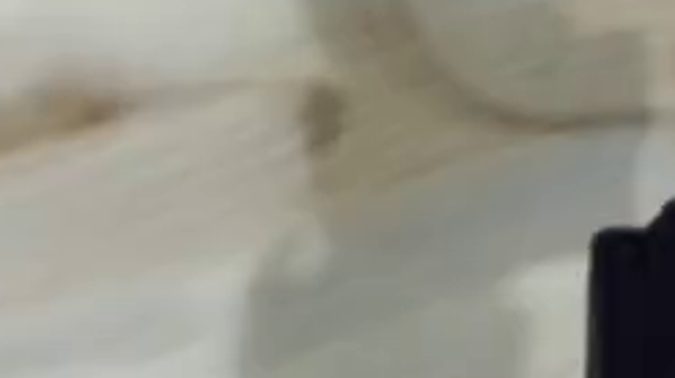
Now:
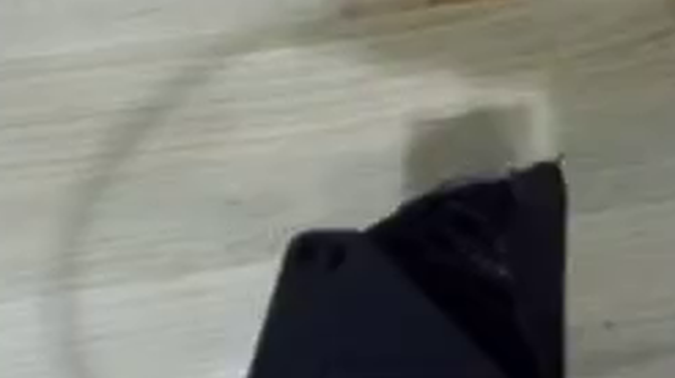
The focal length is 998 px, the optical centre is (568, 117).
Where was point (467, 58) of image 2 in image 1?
[50, 223]
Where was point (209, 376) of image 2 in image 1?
out of view
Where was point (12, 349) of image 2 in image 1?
out of view
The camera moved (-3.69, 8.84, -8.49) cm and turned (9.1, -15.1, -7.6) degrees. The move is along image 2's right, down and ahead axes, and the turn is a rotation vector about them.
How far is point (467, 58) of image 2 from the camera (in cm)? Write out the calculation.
Match in image 1: (50, 223)
Lens distortion: small
Without the rotation = (50, 223) rotated by (-9.1, 15.1, 7.6) degrees = (323, 321)
Disparity in y = 321 - 58 = 263 px
Pixels from centre = 321 - 117 = 204 px
Depth = (focal length * move down - pixels from centre * move ahead) / disparity = (998 * 8.84 - 204 * (-8.49)) / 263 = (8822.32 - (-1731.96)) / 263 = 10554.28 / 263 = 40.1 cm
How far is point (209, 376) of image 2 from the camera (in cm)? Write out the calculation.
Match in image 1: out of view, so can't triangulate
Depth by eye ~ 39.4 cm
